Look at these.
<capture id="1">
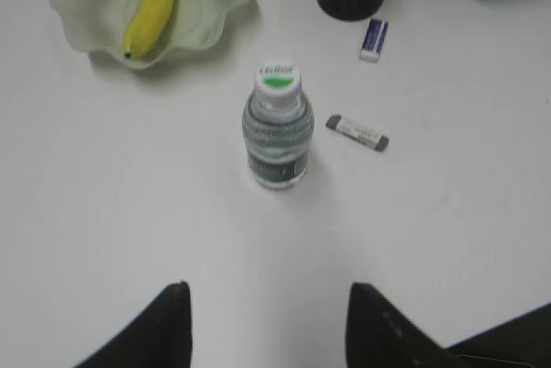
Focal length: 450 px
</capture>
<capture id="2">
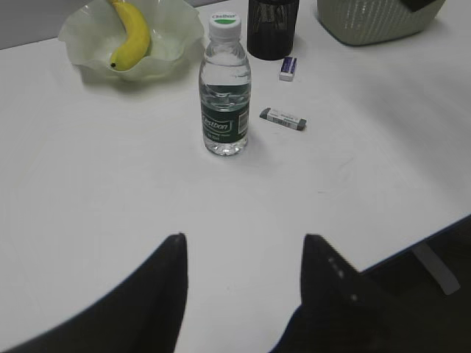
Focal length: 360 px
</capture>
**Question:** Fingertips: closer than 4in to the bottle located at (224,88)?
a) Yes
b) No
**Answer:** b

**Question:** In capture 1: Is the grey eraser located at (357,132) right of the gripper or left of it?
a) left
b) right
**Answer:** b

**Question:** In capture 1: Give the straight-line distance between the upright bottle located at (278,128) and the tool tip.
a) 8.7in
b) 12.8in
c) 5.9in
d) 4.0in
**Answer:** a

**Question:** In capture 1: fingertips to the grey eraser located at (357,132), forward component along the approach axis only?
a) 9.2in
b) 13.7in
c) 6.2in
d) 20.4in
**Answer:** b

